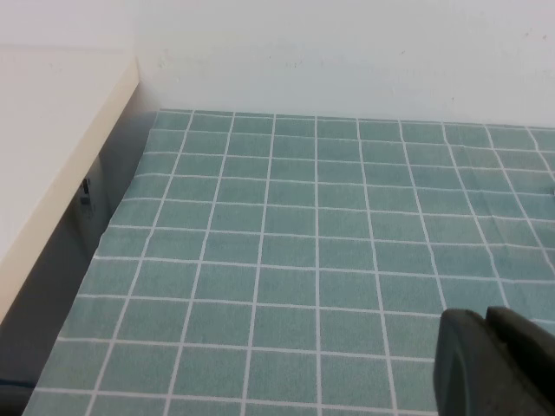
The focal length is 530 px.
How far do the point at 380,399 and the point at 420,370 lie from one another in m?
0.037

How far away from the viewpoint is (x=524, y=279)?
1.387 ft

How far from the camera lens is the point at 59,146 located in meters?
0.453

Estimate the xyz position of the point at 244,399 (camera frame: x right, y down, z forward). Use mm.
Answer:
(-22, 118, 336)

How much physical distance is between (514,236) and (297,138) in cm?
24.1

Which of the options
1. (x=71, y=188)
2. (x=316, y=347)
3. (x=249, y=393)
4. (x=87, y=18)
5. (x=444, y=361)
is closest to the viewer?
(x=444, y=361)

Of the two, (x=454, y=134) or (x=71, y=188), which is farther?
(x=454, y=134)

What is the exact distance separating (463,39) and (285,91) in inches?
7.73

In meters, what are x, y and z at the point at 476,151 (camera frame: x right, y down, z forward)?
(0.211, -0.066, 0.567)

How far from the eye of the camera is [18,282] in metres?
0.366

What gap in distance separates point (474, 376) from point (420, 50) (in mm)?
535

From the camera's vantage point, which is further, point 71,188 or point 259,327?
point 71,188

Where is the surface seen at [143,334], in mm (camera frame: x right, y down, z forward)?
(-95, 85, 372)

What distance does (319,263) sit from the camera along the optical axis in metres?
0.431

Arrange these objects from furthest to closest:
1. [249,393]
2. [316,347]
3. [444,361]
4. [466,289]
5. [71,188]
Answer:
[71,188]
[466,289]
[316,347]
[249,393]
[444,361]

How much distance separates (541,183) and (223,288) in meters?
0.336

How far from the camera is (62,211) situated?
0.431m

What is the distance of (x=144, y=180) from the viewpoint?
1.673ft

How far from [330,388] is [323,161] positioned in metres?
0.263

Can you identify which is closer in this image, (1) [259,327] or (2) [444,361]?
(2) [444,361]

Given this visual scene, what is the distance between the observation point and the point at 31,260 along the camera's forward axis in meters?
0.383

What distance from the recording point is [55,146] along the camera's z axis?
0.452 m

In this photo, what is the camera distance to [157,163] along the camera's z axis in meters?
0.534
